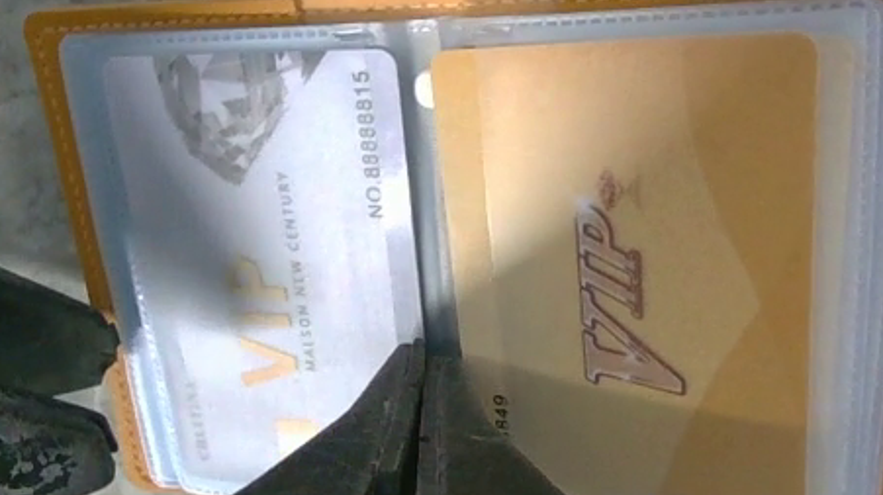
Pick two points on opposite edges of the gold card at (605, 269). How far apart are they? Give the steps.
Actual size ≈ 5.2 cm
Edge pixels: (453, 269), (811, 269)
Size in the image = 811 - 453 = 358 px
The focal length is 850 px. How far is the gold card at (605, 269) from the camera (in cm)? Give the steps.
Depth = focal length * actual size / size in the image = 850 * 5.2 / 358 = 12.3 cm
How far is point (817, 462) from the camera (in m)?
0.119
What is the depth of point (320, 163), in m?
0.141
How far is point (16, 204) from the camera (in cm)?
18.4
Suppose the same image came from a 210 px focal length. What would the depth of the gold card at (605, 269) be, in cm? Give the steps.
Depth = focal length * actual size / size in the image = 210 * 5.2 / 358 = 3.1 cm
